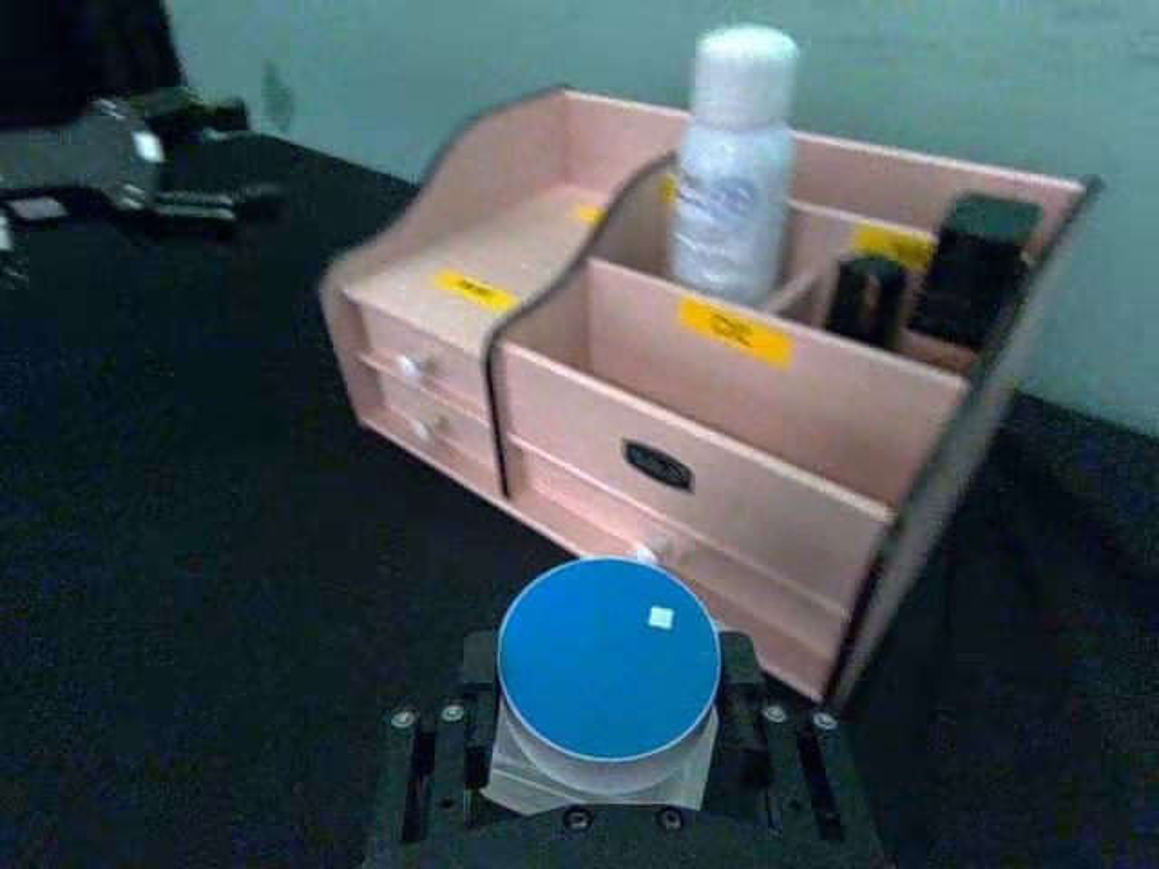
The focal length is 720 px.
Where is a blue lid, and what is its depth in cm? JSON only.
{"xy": [565, 665], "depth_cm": 14.7}
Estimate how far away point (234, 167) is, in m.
0.75
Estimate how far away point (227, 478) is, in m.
0.37
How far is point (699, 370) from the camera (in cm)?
30.1
